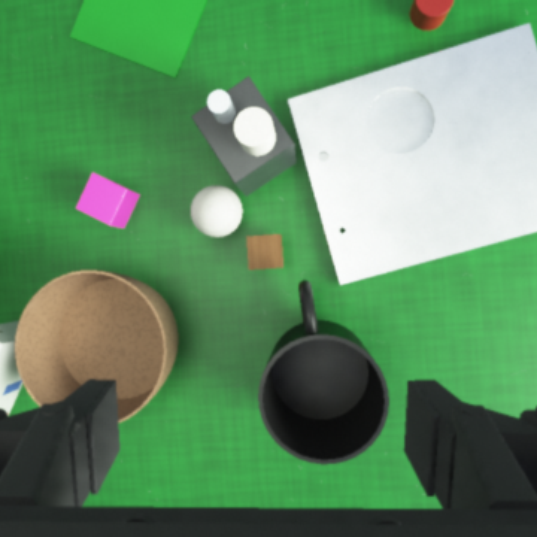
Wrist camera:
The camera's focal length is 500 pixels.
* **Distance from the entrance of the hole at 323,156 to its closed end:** 0.006m
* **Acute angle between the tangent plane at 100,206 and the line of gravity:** 90°
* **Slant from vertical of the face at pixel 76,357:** 90°
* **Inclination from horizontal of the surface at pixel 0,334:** 89°
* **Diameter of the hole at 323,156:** 0.009m
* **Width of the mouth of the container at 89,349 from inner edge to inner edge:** 0.119m
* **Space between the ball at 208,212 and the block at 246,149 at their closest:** 0.006m
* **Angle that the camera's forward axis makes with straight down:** 4°
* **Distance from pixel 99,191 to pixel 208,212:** 0.096m
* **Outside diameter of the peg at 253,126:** 0.026m
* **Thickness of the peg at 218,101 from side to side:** 0.015m
